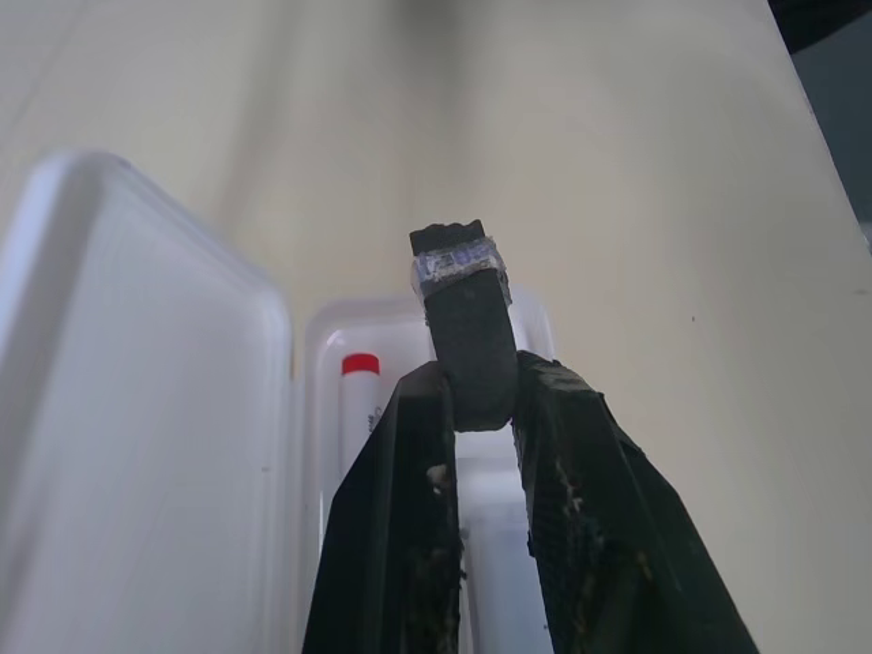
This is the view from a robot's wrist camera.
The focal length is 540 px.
I'd like the distance from the camera to the small black stick. I need it in mm. No need to be exact. Format: JSON
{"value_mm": 89}
Give your best guess for how wide the small black stick is. I need it in mm. No need to be exact. Format: JSON
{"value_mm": 13}
Roughly how long would you say the small black stick is in mm? No need to be exact. Format: JSON
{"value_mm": 35}
